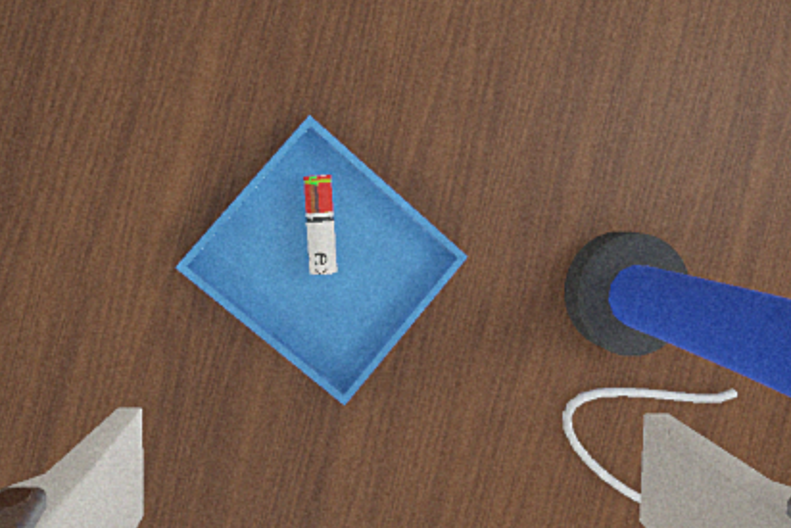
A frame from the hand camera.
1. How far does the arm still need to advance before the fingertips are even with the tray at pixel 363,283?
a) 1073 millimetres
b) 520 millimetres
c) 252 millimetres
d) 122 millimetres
c) 252 millimetres
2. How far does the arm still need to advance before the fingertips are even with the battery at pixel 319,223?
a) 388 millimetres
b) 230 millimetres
b) 230 millimetres
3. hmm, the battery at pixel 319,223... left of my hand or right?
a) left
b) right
a) left
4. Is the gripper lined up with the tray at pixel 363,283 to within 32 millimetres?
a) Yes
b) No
a) Yes
